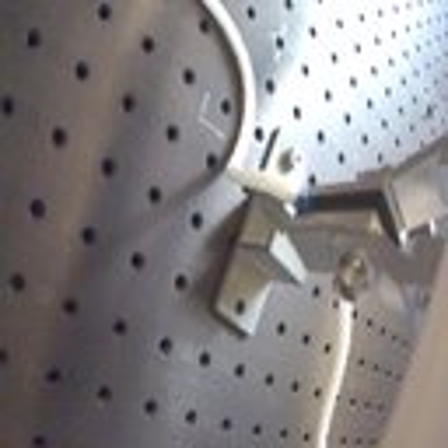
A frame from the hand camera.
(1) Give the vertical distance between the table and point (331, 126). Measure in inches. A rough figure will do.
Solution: 0
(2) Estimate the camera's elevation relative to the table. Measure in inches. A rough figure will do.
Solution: 6
